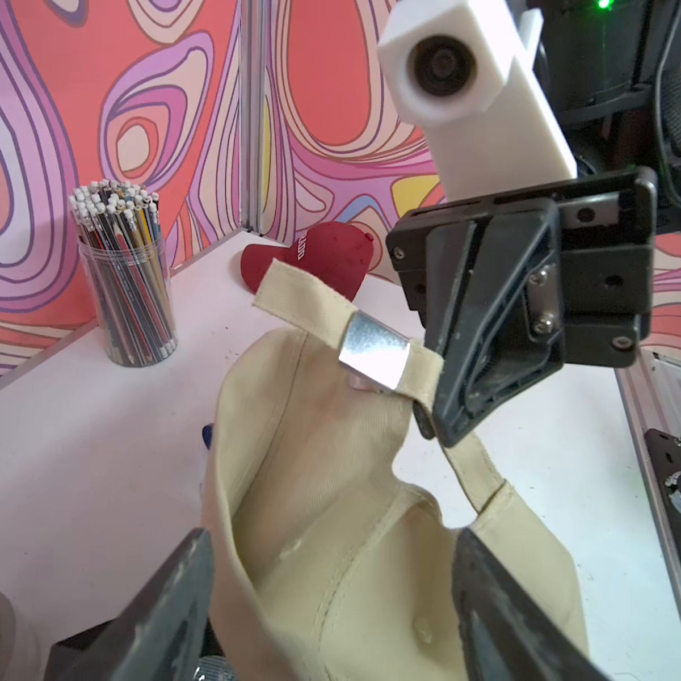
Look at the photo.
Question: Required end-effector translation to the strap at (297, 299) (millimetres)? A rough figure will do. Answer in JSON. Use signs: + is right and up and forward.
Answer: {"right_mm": -9, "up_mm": 44, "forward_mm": 47}

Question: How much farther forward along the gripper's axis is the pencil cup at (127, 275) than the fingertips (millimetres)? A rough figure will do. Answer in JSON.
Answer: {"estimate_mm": 322}

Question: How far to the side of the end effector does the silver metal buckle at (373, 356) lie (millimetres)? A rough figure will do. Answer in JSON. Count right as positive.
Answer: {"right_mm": 14}

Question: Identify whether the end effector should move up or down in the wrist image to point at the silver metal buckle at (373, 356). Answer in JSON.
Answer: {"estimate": "up"}

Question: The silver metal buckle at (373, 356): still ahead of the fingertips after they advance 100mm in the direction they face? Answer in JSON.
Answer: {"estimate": false}

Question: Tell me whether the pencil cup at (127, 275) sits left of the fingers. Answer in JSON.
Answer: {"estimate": true}

